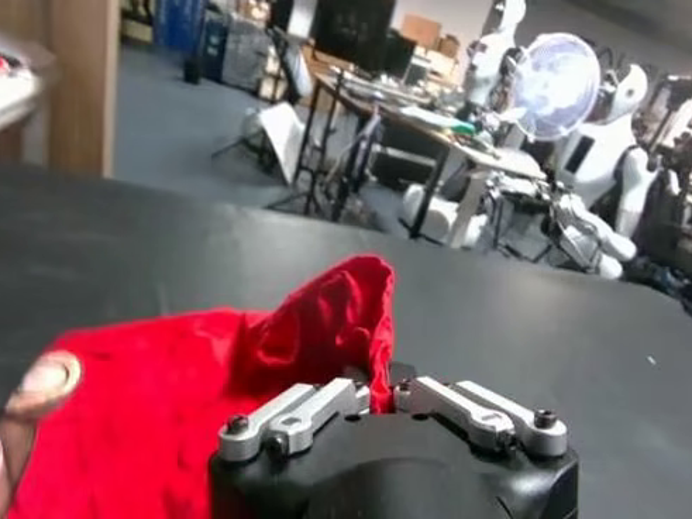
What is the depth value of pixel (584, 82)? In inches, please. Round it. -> It's about 63in away.
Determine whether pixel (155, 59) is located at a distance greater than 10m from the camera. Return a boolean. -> False
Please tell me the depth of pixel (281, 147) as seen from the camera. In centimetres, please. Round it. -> Roughly 320cm.
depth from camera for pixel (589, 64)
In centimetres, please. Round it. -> I'd say 159cm.
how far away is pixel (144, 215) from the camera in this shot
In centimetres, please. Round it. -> Depth: 52cm.
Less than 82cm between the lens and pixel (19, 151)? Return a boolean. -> False
